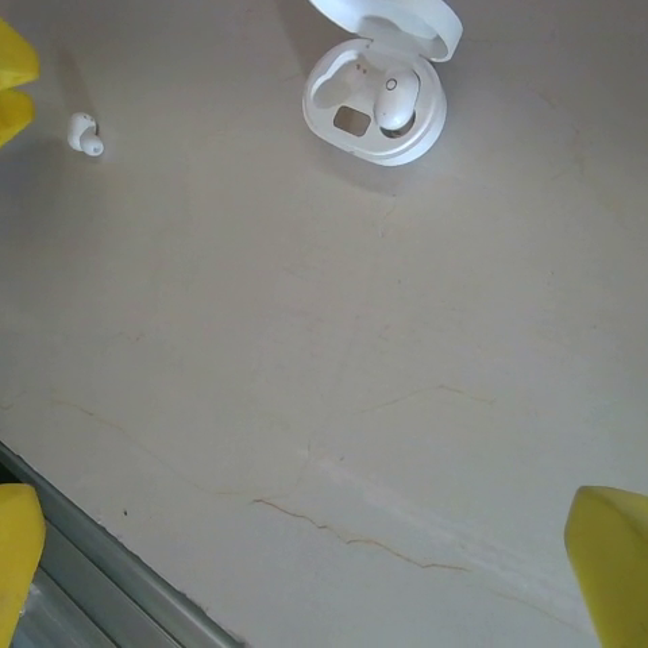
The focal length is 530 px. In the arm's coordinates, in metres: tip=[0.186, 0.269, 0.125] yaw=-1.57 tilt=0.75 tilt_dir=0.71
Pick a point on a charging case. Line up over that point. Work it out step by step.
Charging case: pixel (402, 34)
Going straight down, the gripper lands at: (467, 439)
Offset right in the image ≈ -0.014 m
Offset up in the image ≈ 0.145 m
Image right, in the arm's axes = (cos(yaw), sin(yaw)) = (cos(-1.57), sin(-1.57)) = (0.001, -1.000)
Image up, in the arm's axes = (-sin(yaw), cos(yaw)) = (1.000, 0.001)
Move = offset right × image right + offset up × image up = -0.014 × (0.001, -1.000) + 0.145 × (1.000, 0.001) = (0.145, 0.014) m
Target = tip + move = (0.186, 0.269) + (0.145, 0.014) = (0.331, 0.283) m
Distance to move = √(0.145² + 0.014²) = 0.146 m
Lined up to begin with (within 0.02 m)? 0.146 ≥ 0.02, so no
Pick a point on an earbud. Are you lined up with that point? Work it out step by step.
Earbud: pixel (400, 91)
Going straight down, the gripper lands at: (467, 439)
Offset right in the image ≈ -0.015 m
Offset up in the image ≈ 0.123 m
Image right, in the arm's axes = (cos(yaw), sin(yaw)) = (cos(-1.57), sin(-1.57)) = (0.001, -1.000)
Image up, in the arm's axes = (-sin(yaw), cos(yaw)) = (1.000, 0.001)
Move = offset right × image right + offset up × image up = -0.015 × (0.001, -1.000) + 0.123 × (1.000, 0.001) = (0.123, 0.015) m
Target = tip + move = (0.186, 0.269) + (0.123, 0.015) = (0.309, 0.284) m
Distance to move = √(0.123² + 0.015²) = 0.124 m
Lined up (within 0.02 m)? 0.124 ≥ 0.02, so no
